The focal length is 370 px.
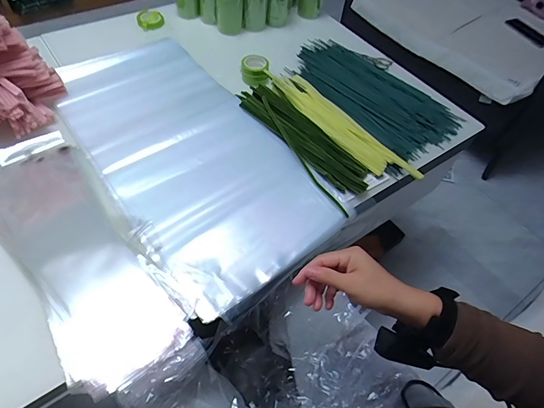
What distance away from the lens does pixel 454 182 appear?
1.483m

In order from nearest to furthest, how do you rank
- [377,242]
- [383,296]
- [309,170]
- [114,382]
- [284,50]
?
1. [383,296]
2. [114,382]
3. [309,170]
4. [284,50]
5. [377,242]

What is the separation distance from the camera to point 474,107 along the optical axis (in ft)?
4.309

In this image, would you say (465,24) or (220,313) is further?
(465,24)

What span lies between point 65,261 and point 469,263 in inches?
48.65

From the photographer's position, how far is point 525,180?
1.630 m

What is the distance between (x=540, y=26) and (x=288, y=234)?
204.4 centimetres

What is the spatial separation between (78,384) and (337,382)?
1.185 feet

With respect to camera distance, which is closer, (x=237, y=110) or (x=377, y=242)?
(x=237, y=110)

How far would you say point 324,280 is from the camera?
1.387 ft

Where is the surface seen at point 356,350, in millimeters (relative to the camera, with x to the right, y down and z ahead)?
(133, 230, 588)

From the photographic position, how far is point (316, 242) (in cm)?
61.0

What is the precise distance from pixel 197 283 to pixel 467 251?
1102 mm

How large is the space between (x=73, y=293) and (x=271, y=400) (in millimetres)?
326

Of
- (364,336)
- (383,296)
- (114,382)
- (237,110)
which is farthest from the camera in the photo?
(237,110)

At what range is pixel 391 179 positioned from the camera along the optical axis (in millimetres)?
701

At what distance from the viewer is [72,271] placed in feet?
1.706

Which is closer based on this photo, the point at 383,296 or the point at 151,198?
the point at 383,296

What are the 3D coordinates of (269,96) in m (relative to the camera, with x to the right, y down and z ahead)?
(-0.005, -0.224, 0.781)

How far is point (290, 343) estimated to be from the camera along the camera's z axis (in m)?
0.631

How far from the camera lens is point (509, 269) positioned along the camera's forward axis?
129.8 centimetres

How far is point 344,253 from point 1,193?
54.3cm

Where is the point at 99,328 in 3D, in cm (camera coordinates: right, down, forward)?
(-22.1, 16.0, 47.9)
